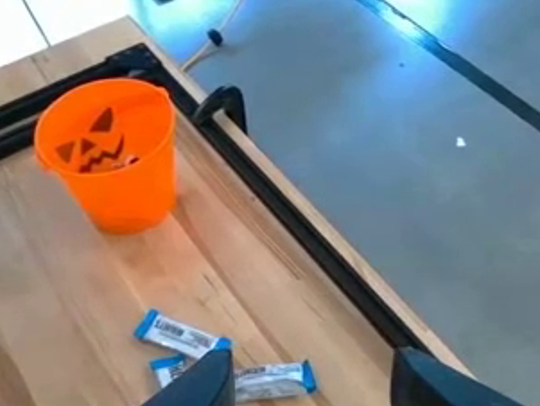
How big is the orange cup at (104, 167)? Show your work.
Physical span ≈ 17.0 cm
Edge pixels: (104, 79), (104, 230)
Apparent span = 230 − 79 = 151 px
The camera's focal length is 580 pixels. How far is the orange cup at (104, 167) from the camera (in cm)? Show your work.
Distance = focal length × physical span / apparent span = 580 × 17.0 / 151 = 65.3 cm
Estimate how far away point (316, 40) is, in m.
2.279
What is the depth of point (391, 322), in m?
0.582
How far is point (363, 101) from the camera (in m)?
2.068
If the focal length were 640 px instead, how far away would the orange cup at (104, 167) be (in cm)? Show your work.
Distance = focal length × physical span / apparent span = 640 × 17.0 / 151 = 72.1 cm
